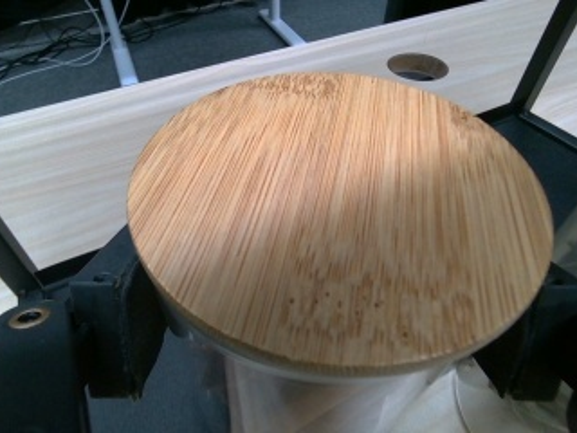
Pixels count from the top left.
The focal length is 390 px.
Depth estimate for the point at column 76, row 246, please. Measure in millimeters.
200 mm

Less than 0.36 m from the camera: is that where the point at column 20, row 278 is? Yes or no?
Yes

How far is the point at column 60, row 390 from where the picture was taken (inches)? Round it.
2 in

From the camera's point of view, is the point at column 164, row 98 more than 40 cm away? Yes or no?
No

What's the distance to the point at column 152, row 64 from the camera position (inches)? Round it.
64 in

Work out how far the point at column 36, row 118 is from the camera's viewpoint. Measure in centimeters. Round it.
28 cm

